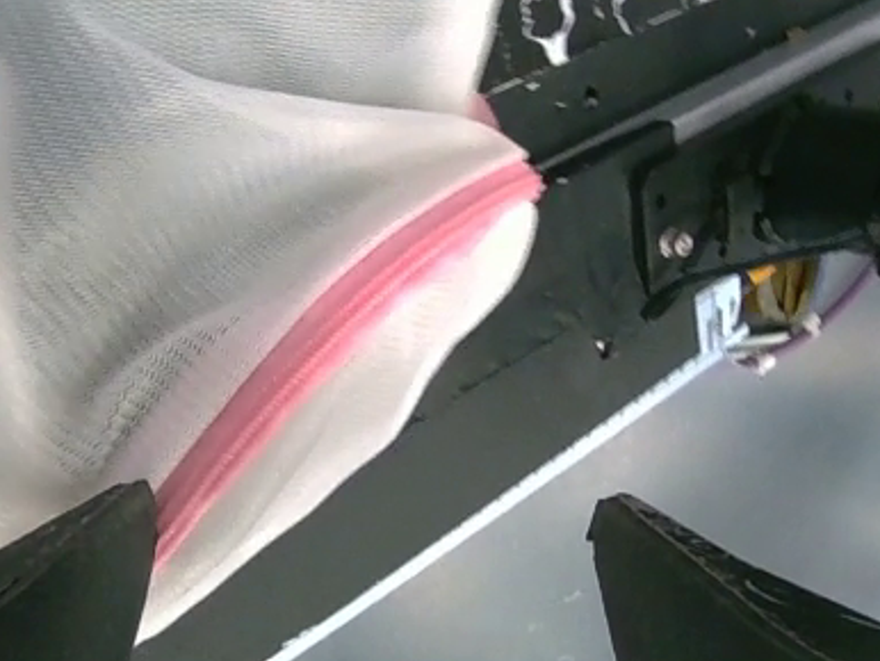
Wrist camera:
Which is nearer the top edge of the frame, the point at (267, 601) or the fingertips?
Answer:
The fingertips
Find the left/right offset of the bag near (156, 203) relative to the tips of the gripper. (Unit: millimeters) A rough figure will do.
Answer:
Left 35 millimeters
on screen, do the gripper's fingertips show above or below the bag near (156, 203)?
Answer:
Below
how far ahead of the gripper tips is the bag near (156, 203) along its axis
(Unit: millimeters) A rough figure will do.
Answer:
36 millimeters
